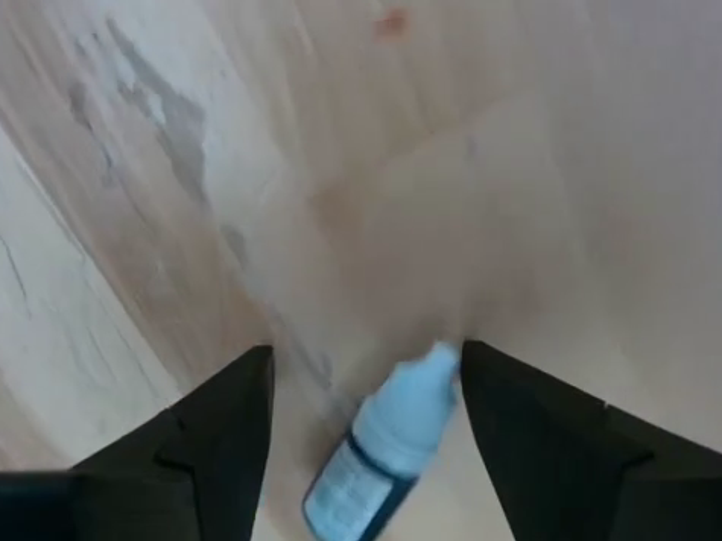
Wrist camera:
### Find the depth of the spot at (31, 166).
3.4 in

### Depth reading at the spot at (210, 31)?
3.2 in

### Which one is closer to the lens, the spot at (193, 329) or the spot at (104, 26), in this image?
The spot at (104, 26)

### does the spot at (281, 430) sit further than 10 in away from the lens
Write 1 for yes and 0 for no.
0

